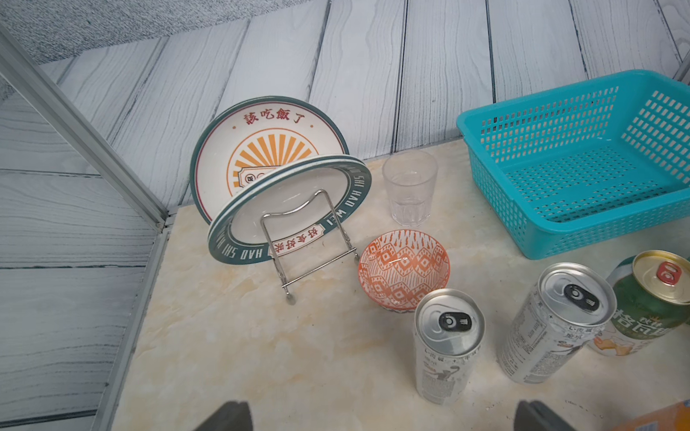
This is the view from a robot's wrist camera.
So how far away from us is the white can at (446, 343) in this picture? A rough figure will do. 20 centimeters
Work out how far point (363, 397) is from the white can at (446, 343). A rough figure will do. 16 centimeters
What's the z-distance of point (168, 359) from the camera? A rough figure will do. 39 centimeters
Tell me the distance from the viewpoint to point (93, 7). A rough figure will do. 43 centimeters
